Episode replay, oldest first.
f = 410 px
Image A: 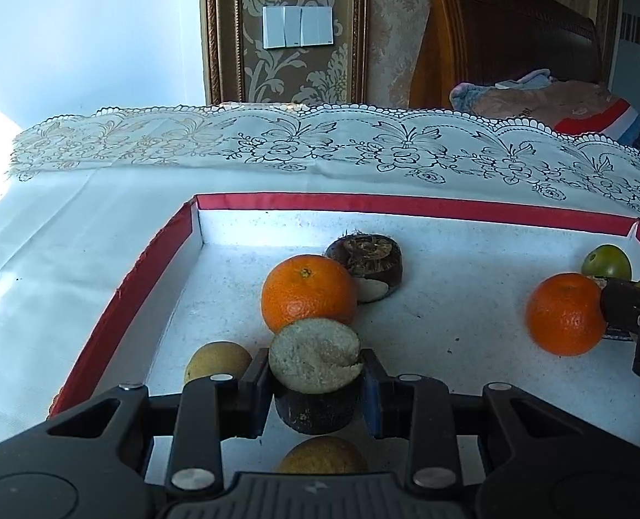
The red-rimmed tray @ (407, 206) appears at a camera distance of twenty-four centimetres.
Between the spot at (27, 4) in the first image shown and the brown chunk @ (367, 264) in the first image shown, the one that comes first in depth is the brown chunk @ (367, 264) in the first image shown.
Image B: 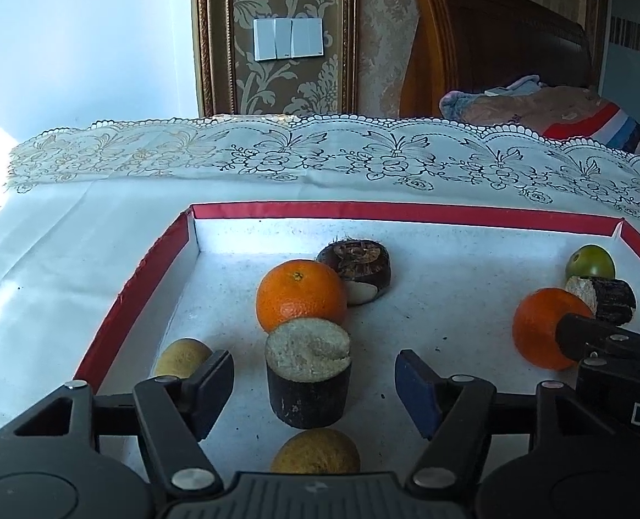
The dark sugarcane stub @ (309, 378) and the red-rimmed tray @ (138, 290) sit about ten centimetres from each other.
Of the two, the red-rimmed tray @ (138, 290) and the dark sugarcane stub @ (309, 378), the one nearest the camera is the dark sugarcane stub.
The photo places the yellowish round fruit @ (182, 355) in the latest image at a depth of sixteen centimetres.
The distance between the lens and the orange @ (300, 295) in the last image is eighteen centimetres.
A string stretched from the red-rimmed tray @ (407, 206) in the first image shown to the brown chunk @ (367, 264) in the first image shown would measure six centimetres.
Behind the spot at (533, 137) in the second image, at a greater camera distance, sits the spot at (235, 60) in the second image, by twenty-four centimetres.
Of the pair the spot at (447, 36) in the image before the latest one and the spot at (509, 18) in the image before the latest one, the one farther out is the spot at (509, 18) in the image before the latest one.
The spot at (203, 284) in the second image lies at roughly twenty-four centimetres from the camera.
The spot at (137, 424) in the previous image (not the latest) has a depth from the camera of eight centimetres.
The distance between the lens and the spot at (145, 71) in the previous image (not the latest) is sixty-six centimetres.
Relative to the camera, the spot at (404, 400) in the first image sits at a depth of ten centimetres.
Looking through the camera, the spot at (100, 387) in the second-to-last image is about fourteen centimetres away.
